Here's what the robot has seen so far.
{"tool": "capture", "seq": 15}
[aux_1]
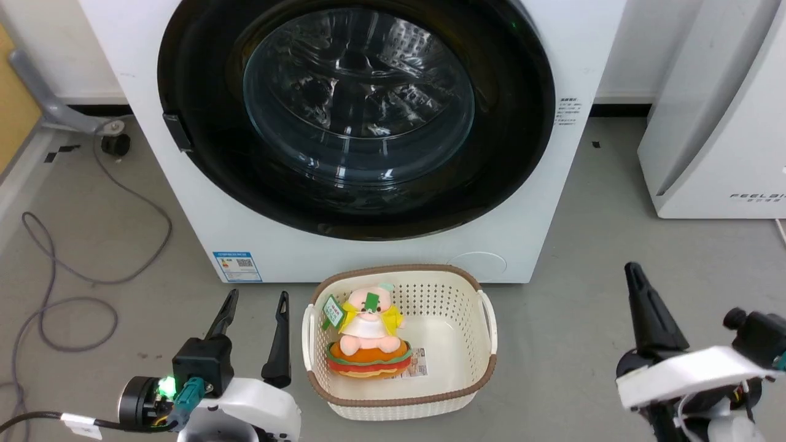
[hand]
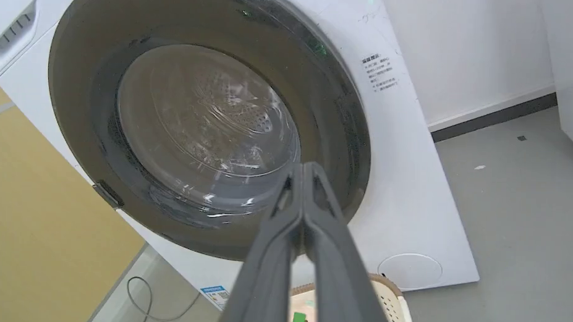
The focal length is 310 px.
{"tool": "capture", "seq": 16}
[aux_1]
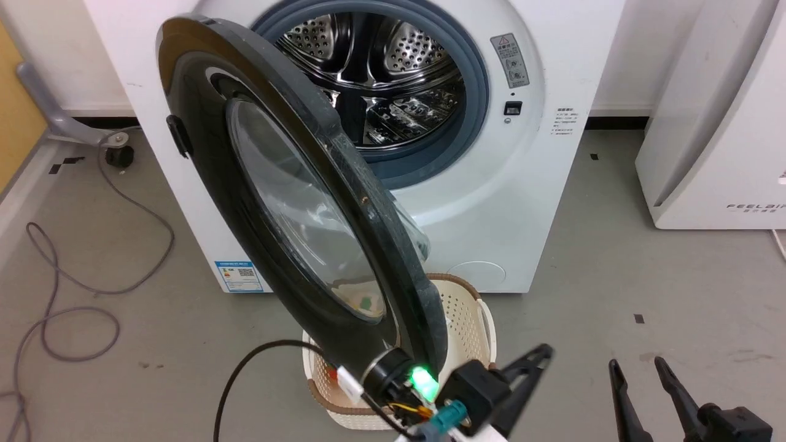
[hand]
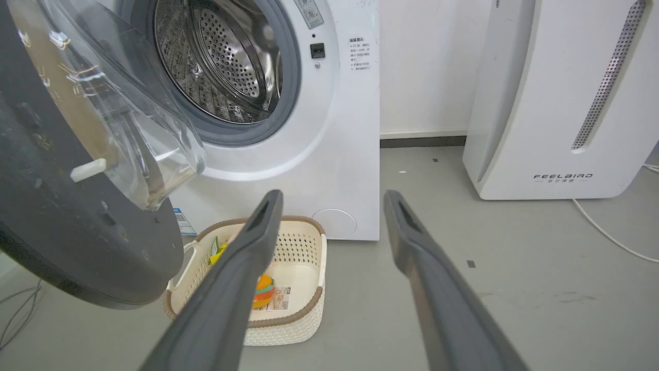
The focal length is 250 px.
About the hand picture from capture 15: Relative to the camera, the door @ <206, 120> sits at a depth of 50.5 centimeters.
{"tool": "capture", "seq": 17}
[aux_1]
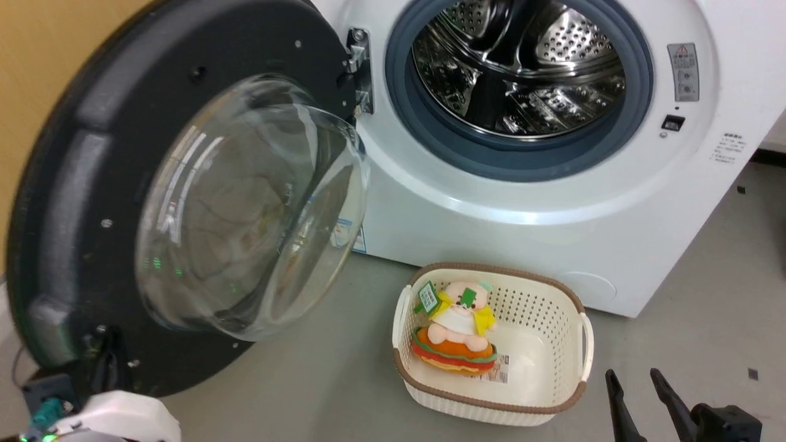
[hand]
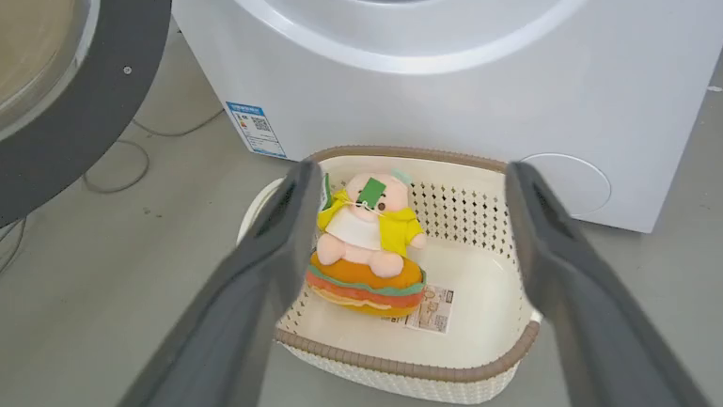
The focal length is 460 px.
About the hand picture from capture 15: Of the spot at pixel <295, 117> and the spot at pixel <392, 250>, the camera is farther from the spot at pixel <392, 250>.
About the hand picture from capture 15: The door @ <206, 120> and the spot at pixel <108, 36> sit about 17.7 centimeters from each other.
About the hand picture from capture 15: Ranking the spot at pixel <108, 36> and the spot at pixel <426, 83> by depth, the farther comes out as the spot at pixel <426, 83>.
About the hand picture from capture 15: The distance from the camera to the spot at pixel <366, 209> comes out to 49.4 centimeters.
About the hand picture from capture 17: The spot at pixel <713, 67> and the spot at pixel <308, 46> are 40.9 centimeters apart.
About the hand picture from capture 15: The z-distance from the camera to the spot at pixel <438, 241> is 50.4 centimeters.
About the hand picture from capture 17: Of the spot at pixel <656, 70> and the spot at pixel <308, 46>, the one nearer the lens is the spot at pixel <656, 70>.
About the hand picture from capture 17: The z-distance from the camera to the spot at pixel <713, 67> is 34.5 centimeters.
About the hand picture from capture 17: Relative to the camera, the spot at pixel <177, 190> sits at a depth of 83.0 centimeters.
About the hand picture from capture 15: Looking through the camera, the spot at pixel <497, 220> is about 64.8 centimeters away.
